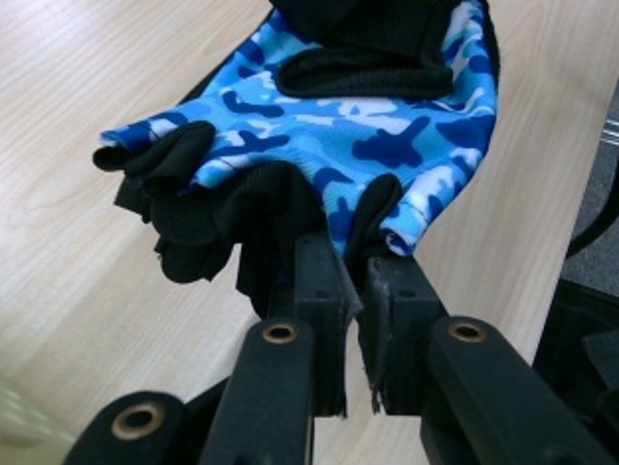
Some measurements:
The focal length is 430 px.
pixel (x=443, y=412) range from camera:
66mm
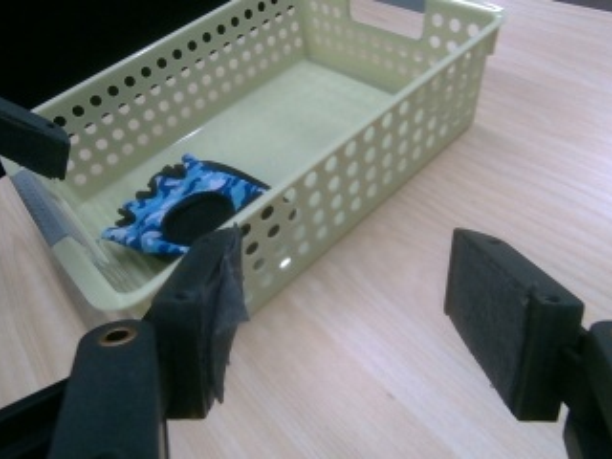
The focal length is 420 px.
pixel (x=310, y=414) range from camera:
212mm
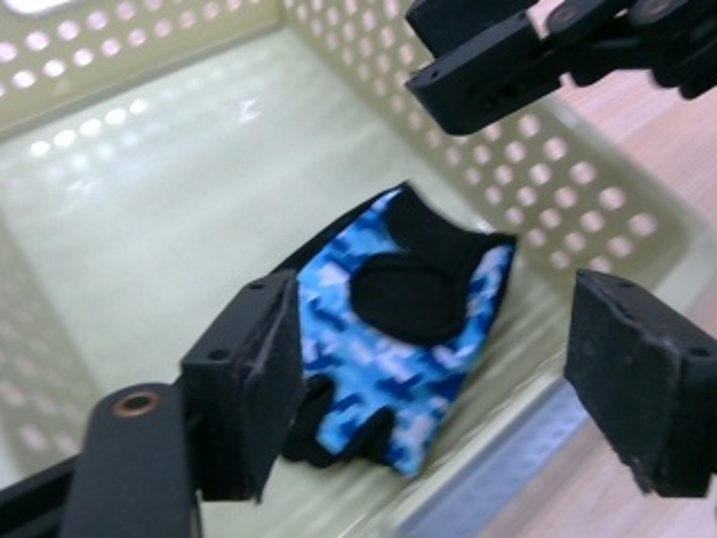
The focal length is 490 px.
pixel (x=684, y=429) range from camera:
66mm
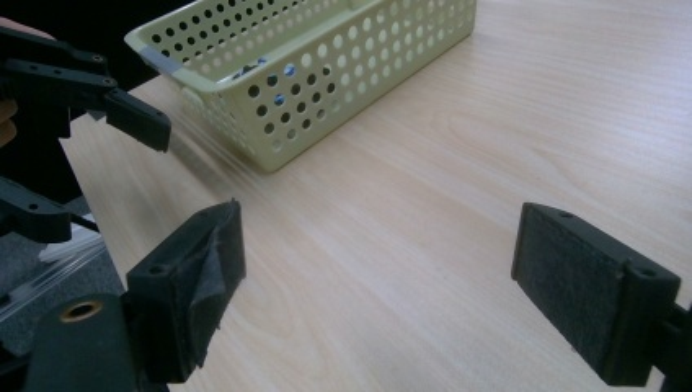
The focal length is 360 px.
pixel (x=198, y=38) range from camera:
377mm
